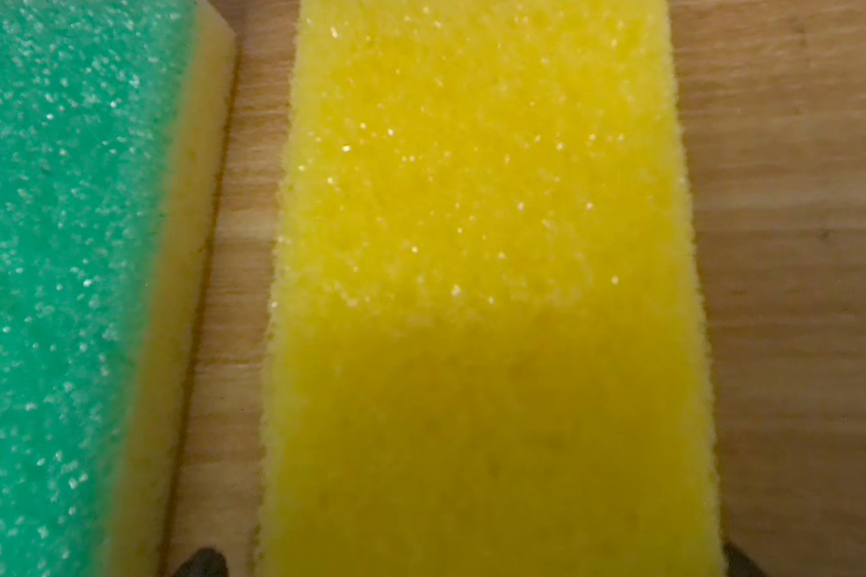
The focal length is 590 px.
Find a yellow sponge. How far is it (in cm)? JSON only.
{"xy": [495, 569], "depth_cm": 8.4}
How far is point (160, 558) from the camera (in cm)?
10.5
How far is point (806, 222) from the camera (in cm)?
11.3
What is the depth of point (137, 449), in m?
0.100
